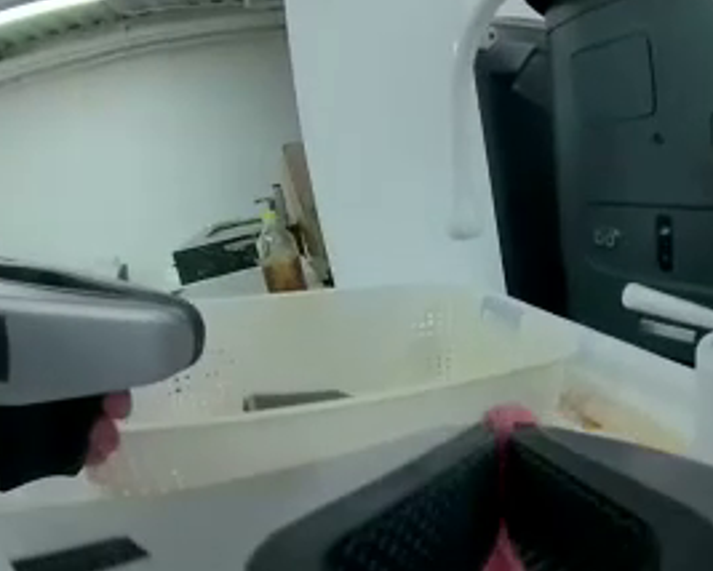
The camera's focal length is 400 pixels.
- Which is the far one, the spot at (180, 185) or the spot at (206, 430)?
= spot at (180, 185)
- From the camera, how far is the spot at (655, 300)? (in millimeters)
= 155
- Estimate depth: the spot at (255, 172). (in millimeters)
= 3890
